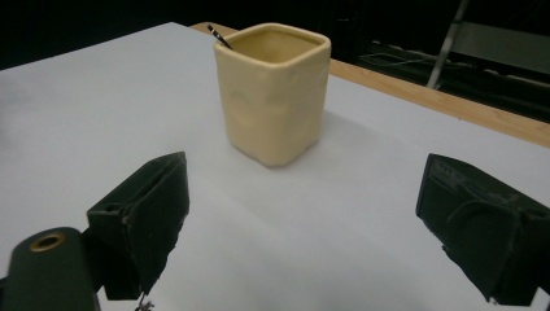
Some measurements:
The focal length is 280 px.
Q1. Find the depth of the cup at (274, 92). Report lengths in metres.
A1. 0.220 m

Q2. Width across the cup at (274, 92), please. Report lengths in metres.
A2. 0.096 m

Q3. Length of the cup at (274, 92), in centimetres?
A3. 14.1 cm

